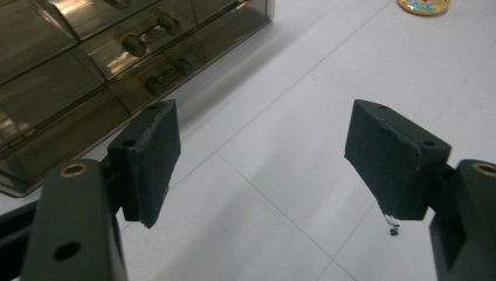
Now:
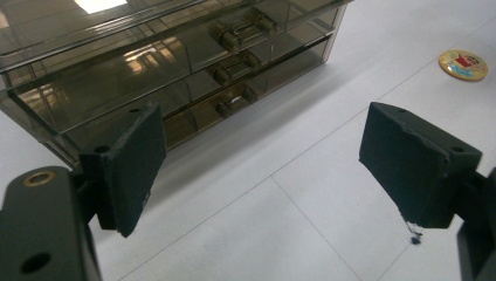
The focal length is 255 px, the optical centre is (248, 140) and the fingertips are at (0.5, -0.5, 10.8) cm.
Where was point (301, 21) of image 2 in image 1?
out of view
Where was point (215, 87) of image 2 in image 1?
[133, 59]
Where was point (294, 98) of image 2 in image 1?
[239, 64]
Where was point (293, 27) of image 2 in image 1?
out of view
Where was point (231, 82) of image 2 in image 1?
[153, 52]
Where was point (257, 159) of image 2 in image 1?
[201, 136]
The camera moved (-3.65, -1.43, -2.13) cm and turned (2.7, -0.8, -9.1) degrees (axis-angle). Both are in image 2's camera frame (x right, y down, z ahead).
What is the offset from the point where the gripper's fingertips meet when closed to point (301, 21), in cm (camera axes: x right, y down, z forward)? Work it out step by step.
Same point in image 1: out of view, so can't triangulate
Depth by eye ~ 17.8 cm
Right of the camera = (x - centre x) * depth / focal length = (301 - 248) * 17.8 / 255 = 3.7 cm
Down from the camera = (y - centre y) * depth / focal length = (21 - 140) * 17.8 / 255 = -8.3 cm
Offset = (right, down, depth) - fingertips = (3.7, -8.3, 17.8) - (0.5, -0.5, 10.8) = (3.2, -7.8, 7.0) cm
Is that point where the fingertips would close? no
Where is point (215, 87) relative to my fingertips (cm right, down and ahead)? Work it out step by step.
Same point in image 1: (133, 59)
Lens distortion: small
With the camera's turn undone = (133, 59) rotated by (-2.7, 0.8, 9.1) degrees = (152, 56)
Shift in x = 152 - 215 = -63 px
Pixels from centre = 152 - 248 = -96 px
Depth = (focal length * move right - pixels from centre * move ahead) / shift = (255 * (-3.65) - (-96) * (-2.13)) / (-63) = (-930.75 - 204.48) / (-63) = -1135.23 / (-63) = 18.0 cm
Right of the camera = (x - centre x) * depth / focal length = (215 - 248) * 18.0 / 255 = -2.3 cm
Down from the camera = (y - centre y) * depth / focal length = (87 - 140) * 18.0 / 255 = -3.7 cm
Offset = (right, down, depth) - fingertips = (-2.3, -3.7, 18.0) - (0.5, -0.5, 10.8) = (-2.8, -3.2, 7.2) cm
Is that point where the fingertips would close? no
